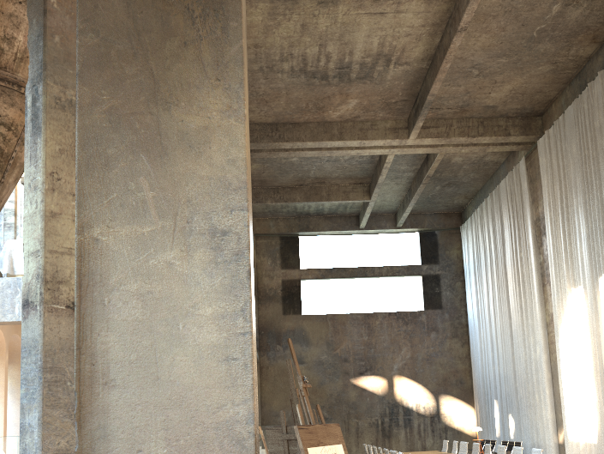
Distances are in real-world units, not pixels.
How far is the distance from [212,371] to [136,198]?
47.3 inches

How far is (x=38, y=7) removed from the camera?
644cm

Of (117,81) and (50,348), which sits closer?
(117,81)

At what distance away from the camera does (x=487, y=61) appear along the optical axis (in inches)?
680

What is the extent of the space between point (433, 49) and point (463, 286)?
14.1 metres

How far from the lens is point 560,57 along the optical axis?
56.4ft

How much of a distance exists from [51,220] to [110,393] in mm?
1947

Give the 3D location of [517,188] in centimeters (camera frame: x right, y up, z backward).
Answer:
(622, 109, -2192)

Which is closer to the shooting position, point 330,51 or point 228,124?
point 228,124

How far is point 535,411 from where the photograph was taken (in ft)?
67.1

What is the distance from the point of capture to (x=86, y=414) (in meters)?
4.49

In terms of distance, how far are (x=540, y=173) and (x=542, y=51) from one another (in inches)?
179

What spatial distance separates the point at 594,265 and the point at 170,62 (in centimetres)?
1379

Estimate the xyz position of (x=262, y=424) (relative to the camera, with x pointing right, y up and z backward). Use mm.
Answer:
(-1462, -7286, -27304)

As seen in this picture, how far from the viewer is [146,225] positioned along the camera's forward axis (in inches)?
189

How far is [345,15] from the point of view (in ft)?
49.9

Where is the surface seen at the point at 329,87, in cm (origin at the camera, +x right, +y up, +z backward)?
(65, 327, -1823)

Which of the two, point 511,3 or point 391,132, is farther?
point 391,132

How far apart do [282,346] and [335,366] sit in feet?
7.00

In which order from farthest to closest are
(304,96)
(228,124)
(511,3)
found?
(304,96) → (511,3) → (228,124)

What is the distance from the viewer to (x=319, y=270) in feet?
94.7

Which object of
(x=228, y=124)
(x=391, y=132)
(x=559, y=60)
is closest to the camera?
(x=228, y=124)

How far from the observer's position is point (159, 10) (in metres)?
5.18
